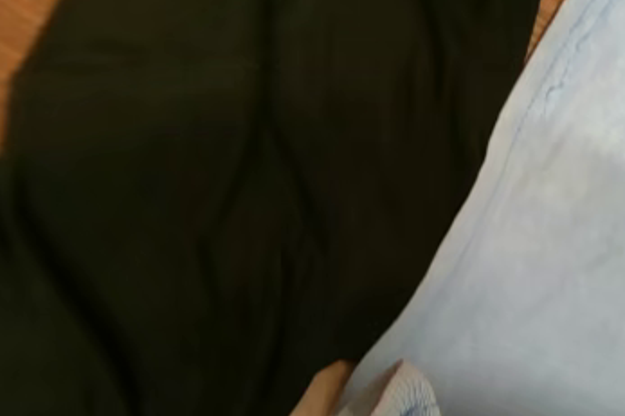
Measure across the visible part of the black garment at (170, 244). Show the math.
Physical size ~ 15.1 cm
Edge pixels: (10, 103), (313, 371)
Apparent size = sqrt((313 - 10)**2 + (371 - 103)**2) = 405 px
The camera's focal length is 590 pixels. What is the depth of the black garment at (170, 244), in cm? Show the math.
Depth = focal length * physical size / apparent size = 590 * 15.1 / 405 = 22.0 cm
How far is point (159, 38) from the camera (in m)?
0.216
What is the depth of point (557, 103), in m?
0.240
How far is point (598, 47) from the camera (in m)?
0.239
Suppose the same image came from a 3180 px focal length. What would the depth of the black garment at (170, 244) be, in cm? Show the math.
Depth = focal length * physical size / apparent size = 3180 * 15.1 / 405 = 118.6 cm
